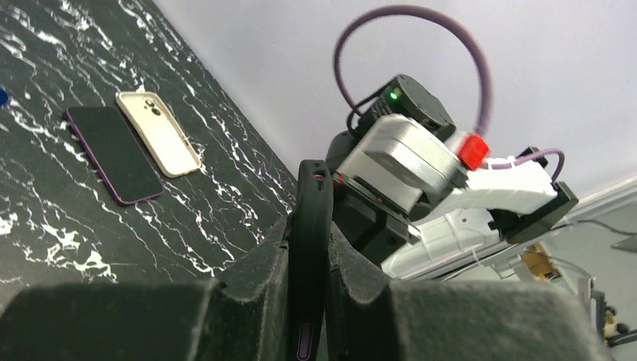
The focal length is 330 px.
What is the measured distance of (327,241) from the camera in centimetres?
10.5

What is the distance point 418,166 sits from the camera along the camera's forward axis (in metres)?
0.177

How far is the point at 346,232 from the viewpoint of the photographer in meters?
0.215

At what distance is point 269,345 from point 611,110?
831 millimetres

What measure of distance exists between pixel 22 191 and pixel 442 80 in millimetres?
705

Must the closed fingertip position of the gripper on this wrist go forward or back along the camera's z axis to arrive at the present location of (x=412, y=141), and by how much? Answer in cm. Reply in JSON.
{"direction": "forward", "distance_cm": 2.8}

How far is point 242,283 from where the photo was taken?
73 mm

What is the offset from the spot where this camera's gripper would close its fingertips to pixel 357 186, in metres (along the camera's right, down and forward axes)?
(0.033, -0.016, 0.067)

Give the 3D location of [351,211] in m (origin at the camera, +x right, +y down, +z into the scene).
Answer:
(0.024, 0.018, 0.206)

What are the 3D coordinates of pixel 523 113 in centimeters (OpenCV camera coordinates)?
(43.5, -14.5, 66.1)

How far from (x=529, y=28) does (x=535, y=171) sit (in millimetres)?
348

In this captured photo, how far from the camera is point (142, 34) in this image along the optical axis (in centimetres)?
62.2

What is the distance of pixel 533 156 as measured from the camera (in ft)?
1.413

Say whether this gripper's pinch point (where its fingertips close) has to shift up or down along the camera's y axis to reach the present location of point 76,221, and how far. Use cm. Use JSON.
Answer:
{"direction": "down", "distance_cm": 2.4}

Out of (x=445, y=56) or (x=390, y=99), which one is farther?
(x=445, y=56)

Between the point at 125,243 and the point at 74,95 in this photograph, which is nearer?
the point at 125,243

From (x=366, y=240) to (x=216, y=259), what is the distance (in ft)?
1.066

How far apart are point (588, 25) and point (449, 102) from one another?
0.848 feet

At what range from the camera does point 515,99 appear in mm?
655

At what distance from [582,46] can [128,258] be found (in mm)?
821

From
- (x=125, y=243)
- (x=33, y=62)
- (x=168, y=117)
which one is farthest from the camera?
(x=168, y=117)

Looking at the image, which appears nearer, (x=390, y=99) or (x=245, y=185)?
(x=390, y=99)

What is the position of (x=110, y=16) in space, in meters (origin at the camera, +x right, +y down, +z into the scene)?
(-0.361, -0.297, 0.572)

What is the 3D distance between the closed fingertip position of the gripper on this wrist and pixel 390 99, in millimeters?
150

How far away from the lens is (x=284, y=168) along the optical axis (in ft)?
2.577

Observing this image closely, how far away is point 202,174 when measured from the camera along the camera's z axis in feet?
1.800

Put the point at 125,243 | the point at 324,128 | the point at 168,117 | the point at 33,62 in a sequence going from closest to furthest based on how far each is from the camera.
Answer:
the point at 125,243 → the point at 33,62 → the point at 168,117 → the point at 324,128
